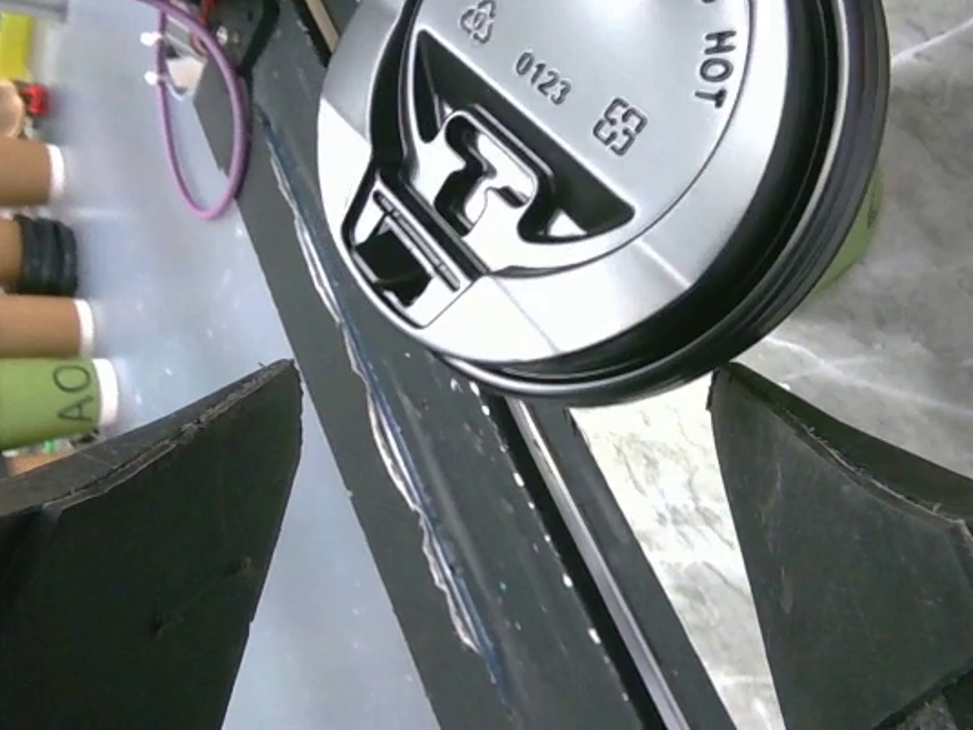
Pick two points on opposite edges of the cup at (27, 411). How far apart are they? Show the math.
Real size ≈ 7.5 cm
Opposite edges: (27, 359), (27, 446)
Size in the image = 446 − 359 = 87 px
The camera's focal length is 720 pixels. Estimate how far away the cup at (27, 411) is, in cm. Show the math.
Depth = focal length × real size ÷ size in the image = 720 × 7.5 ÷ 87 = 62.1 cm
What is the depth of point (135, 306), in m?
0.59
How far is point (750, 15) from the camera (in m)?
0.09
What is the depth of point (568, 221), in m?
0.10
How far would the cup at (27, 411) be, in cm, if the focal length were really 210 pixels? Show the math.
Depth = focal length × real size ÷ size in the image = 210 × 7.5 ÷ 87 = 18.1 cm
